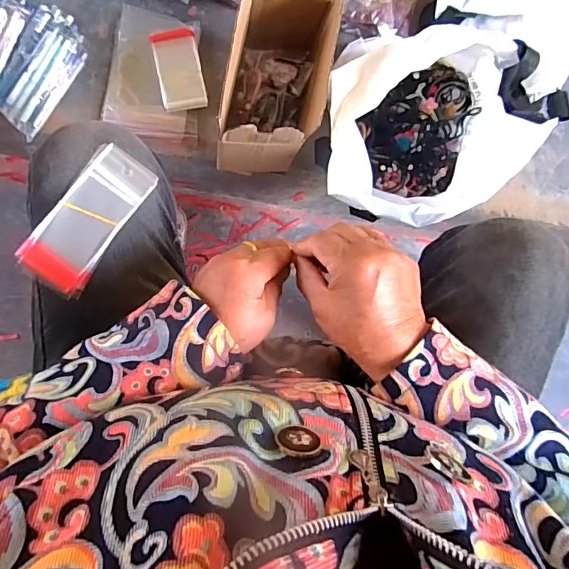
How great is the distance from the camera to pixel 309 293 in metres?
0.346

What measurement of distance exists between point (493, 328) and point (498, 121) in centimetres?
35.1

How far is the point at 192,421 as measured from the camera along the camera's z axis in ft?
0.793

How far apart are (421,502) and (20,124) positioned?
66.4cm

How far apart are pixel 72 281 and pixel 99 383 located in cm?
11.8

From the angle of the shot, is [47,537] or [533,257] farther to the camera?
[533,257]

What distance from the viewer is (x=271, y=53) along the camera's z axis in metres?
0.648

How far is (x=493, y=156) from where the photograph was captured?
0.631 metres

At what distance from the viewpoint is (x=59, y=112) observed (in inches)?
24.79

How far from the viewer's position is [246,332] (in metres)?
0.327

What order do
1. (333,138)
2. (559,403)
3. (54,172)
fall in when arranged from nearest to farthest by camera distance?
(54,172), (333,138), (559,403)

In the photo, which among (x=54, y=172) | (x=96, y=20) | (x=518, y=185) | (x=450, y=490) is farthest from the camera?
(x=518, y=185)

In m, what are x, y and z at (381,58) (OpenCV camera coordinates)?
(0.115, -0.277, 0.562)

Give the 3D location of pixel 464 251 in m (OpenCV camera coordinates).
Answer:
(0.179, -0.035, 0.483)

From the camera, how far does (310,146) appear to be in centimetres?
67.0

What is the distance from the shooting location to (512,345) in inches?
17.46

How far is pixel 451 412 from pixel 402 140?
0.470 m

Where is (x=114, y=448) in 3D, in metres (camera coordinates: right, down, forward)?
(-0.086, 0.082, 0.225)

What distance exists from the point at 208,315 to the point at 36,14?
1.856 ft

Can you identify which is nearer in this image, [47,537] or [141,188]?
[47,537]

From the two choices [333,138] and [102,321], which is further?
[333,138]

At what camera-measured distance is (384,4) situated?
26.67 inches

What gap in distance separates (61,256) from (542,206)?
2.386 feet
